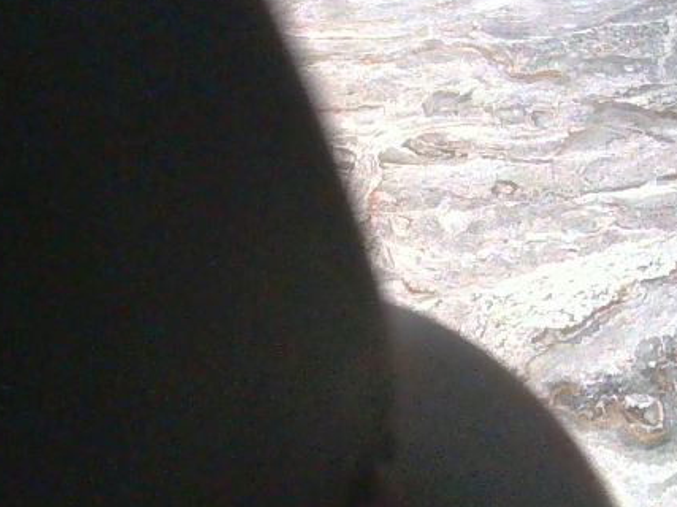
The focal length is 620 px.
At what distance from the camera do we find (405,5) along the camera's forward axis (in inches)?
18.15

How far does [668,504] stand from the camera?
0.267 meters

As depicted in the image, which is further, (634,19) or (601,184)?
(634,19)

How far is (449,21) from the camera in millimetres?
444

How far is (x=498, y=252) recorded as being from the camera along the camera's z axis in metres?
0.341

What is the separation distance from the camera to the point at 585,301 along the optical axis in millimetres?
319

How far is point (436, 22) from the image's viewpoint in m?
0.445

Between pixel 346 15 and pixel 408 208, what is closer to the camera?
pixel 408 208

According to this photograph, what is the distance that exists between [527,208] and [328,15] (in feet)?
0.743

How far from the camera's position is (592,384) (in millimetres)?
297

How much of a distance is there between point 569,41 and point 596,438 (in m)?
0.257

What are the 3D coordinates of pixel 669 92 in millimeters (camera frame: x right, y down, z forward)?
(194, -95, 377)

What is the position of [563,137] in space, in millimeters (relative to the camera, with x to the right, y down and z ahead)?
(131, -69, 374)

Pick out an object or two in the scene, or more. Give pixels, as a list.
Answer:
- brush (61, 259)

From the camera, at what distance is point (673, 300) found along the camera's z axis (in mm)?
312

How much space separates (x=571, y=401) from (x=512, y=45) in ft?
0.795

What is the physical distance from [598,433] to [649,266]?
91mm

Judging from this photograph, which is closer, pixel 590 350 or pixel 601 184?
pixel 590 350
